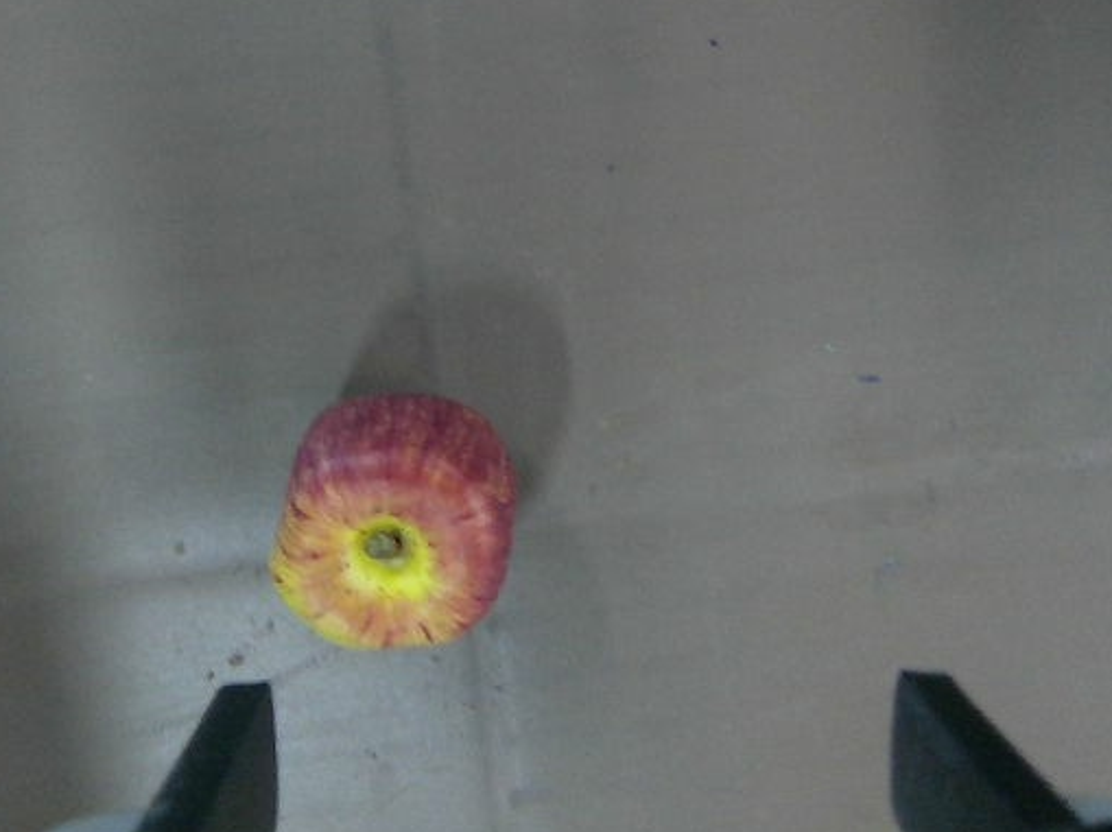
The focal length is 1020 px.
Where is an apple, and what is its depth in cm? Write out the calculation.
Pixel: (394, 542)
Edge pixels: (369, 647), (427, 396)
Apparent size = sqrt((427 - 369)^2 + (647 - 396)^2) = 258 px
Physical size: about 6.6 cm
Depth = focal length * physical size / apparent size = 1020 * 6.6 / 258 = 26.1 cm
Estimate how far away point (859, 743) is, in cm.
32.2
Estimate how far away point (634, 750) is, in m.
0.323
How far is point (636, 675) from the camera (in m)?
0.321
